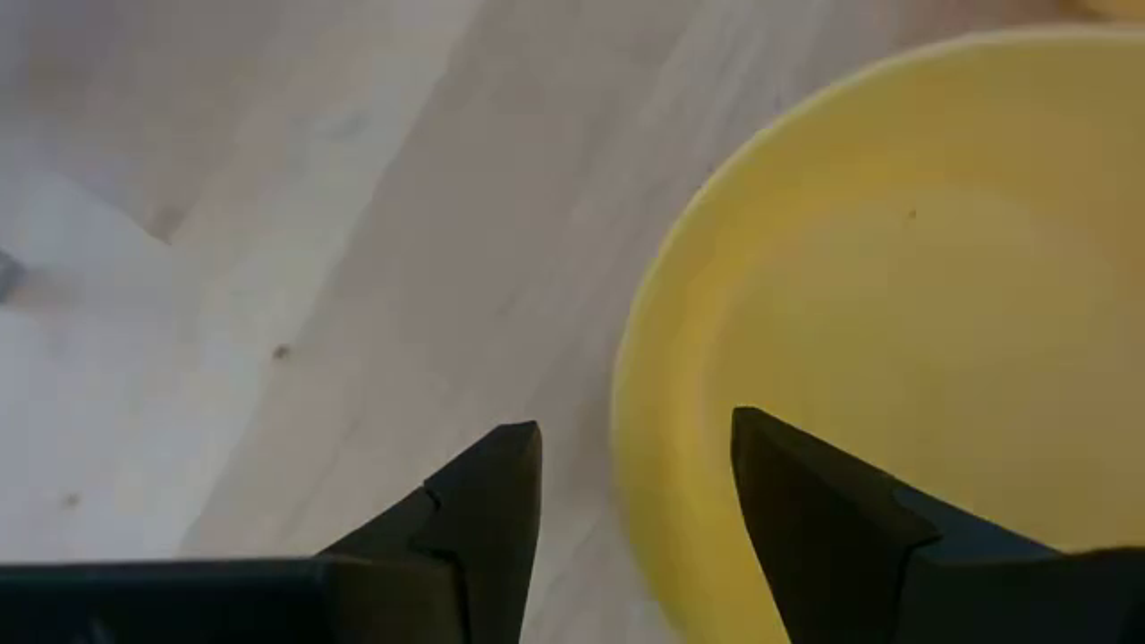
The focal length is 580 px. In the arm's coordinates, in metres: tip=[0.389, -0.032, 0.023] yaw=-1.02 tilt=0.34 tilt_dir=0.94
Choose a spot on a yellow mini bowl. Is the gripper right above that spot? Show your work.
Yellow mini bowl: at (895, 269)
Where the gripper would land: (635, 408)
Offset right in the image ≈ 0.061 m
Offset up in the image ≈ 0.032 m
Image right, in the arm's axes = (cos(yaw), sin(yaw)) = (cos(-1.02), sin(-1.02)) = (0.523, -0.852)
Image up, in the arm's axes = (-sin(yaw), cos(yaw)) = (0.852, 0.523)
Move = offset right * image right + offset up * image up = 0.061 * (0.523, -0.852) + 0.032 * (0.852, 0.523) = (0.059, -0.035) m
New position = tip + move = (0.389, -0.032) + (0.059, -0.035) = (0.448, -0.067) m
Length of the move = sqrt(0.059^2 + (-0.035)^2) = 0.069 m
Lined up (within 0.02 m)? 0.069 >= 0.02, so no
